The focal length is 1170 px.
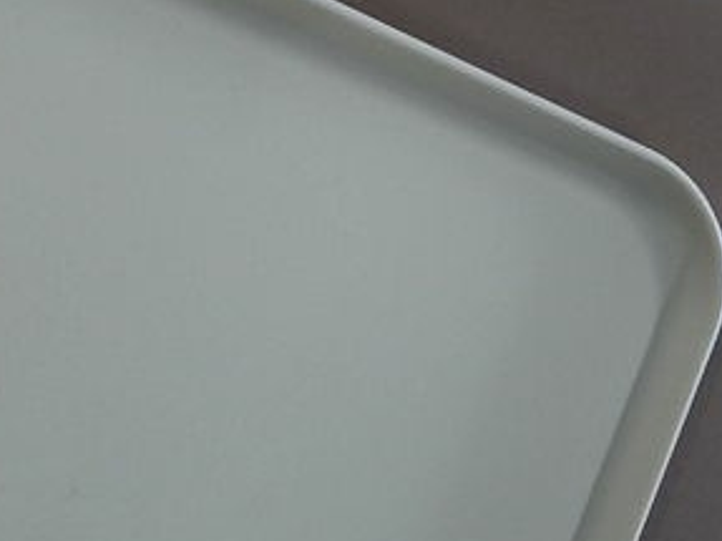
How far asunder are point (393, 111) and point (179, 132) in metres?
0.048

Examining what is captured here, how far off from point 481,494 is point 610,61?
11.0cm

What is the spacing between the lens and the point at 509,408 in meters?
0.285

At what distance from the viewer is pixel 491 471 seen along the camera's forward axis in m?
0.286

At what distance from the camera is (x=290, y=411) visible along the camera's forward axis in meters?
0.276

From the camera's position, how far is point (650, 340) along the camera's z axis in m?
0.289

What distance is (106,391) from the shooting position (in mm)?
268

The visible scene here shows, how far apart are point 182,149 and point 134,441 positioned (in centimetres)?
6.5

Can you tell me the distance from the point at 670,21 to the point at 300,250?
10.8cm

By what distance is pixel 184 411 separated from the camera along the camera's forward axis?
0.272m

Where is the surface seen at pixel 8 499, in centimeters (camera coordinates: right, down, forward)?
(-7.4, 4.8, 26.7)

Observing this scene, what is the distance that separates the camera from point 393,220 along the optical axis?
0.902ft

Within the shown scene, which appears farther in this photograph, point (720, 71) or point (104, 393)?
point (720, 71)

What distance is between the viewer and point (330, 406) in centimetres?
27.8

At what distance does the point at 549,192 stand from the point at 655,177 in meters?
0.026

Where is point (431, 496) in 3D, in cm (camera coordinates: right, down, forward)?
(1.7, 5.4, 28.4)

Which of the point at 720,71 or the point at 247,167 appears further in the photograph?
the point at 720,71

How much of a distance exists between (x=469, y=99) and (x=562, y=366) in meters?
0.070

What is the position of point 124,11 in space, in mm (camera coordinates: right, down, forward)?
(-51, -56, 260)

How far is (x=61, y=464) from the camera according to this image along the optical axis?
0.880 feet
